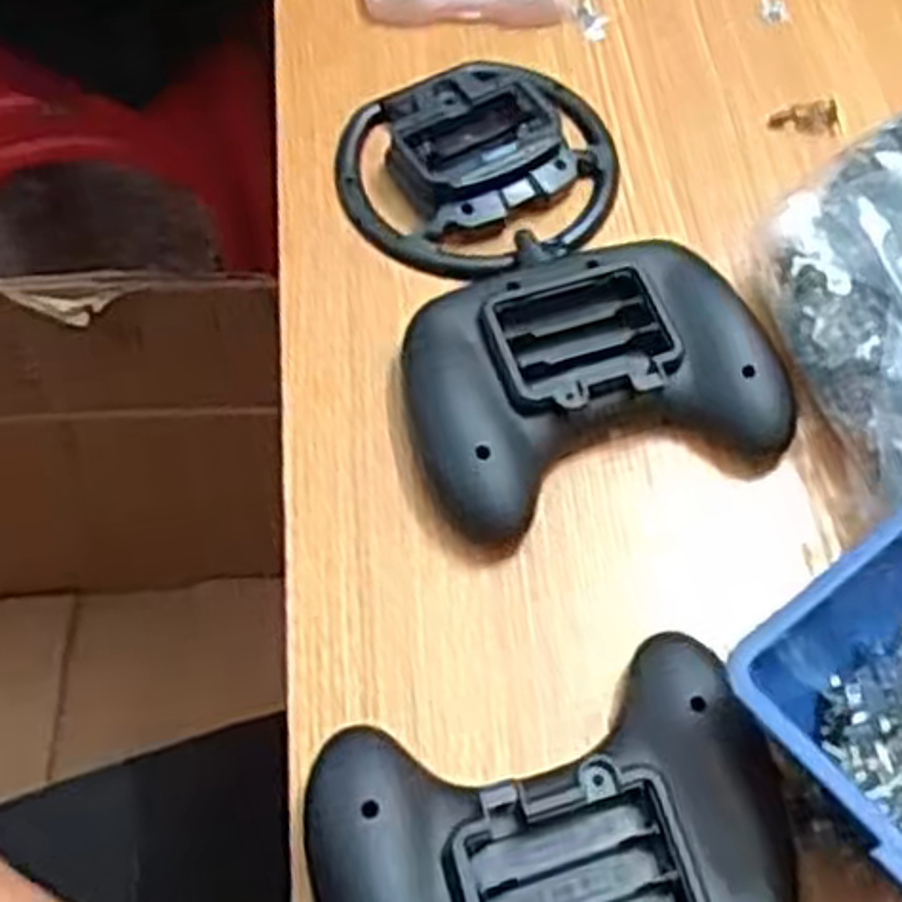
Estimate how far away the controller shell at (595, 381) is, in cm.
41.2
